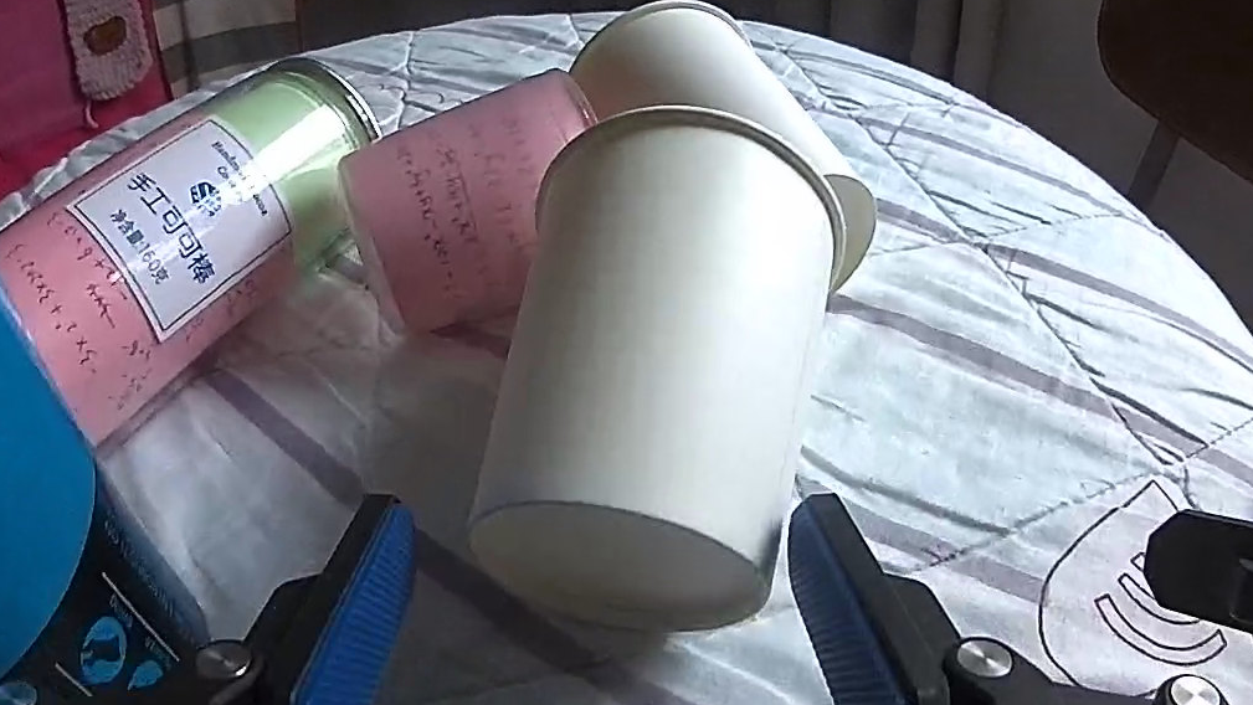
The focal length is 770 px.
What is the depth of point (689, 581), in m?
0.117
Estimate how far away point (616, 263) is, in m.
0.132
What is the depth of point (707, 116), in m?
0.148
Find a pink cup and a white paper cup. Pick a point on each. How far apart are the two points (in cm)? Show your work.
Pink cup: pixel (443, 197), depth ≈ 18.4 cm
White paper cup: pixel (651, 405), depth ≈ 11.5 cm
Offset in the image plane ≈ 6.2 cm
Depth offset = 18.4 − 11.5 = 6.9 cm
Straight-line distance = √(offset in the image plane² + depth offset²) = √(6.2² + 6.9²) = 9.3 cm
